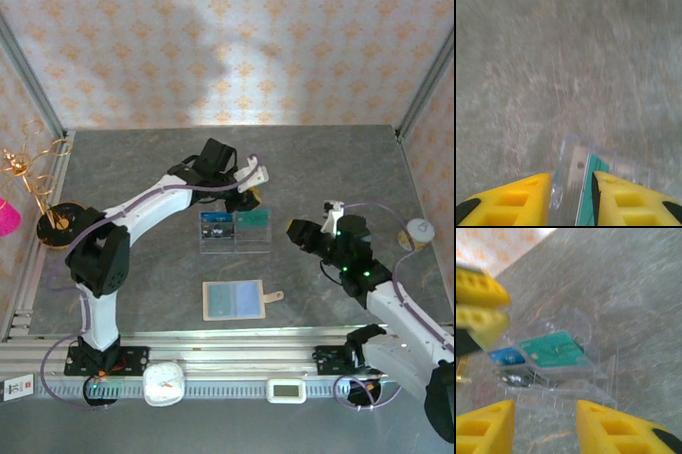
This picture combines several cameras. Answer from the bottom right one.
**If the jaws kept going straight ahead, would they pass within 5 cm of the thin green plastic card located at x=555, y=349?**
Yes.

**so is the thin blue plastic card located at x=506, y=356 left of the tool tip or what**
Yes.

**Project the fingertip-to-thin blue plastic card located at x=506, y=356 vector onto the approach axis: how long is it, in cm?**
18.2 cm.

